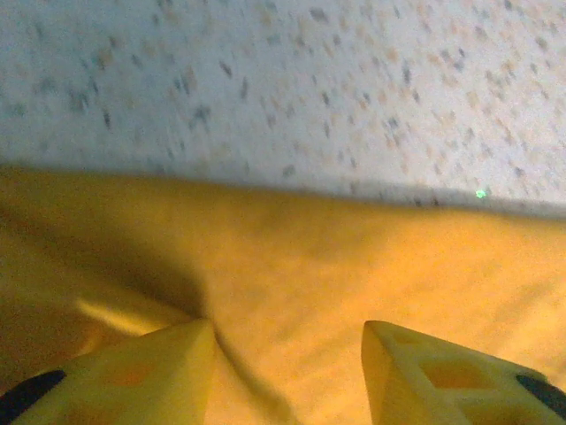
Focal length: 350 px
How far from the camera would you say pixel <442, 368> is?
2.8 inches.
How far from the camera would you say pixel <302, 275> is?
4.3 inches.
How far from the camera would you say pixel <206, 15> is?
3.0 inches.
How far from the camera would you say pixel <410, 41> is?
3.9 inches.
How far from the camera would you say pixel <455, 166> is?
4.8 inches.
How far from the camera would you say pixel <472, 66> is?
4.3 inches.
